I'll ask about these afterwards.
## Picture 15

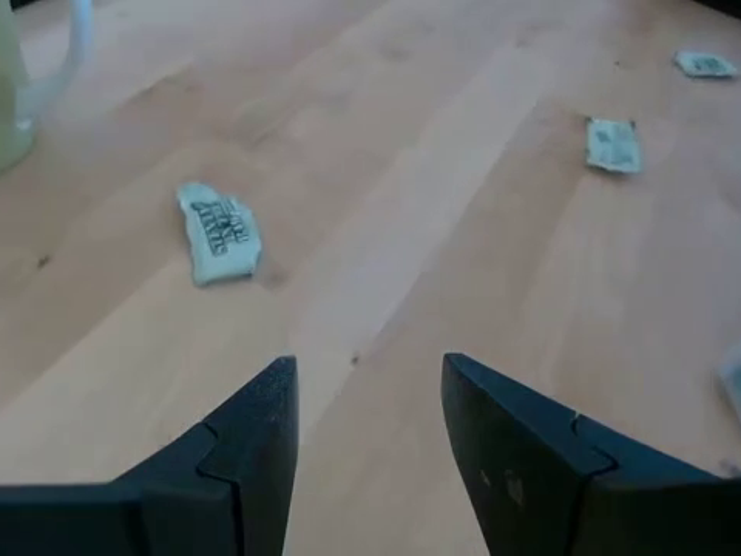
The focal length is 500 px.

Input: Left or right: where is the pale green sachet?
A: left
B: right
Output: A
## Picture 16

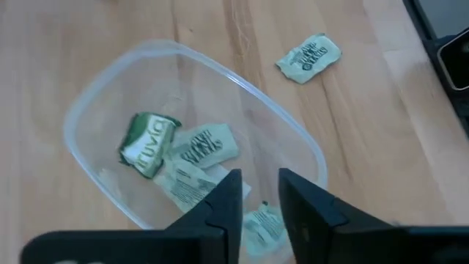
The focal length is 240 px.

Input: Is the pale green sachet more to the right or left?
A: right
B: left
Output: A
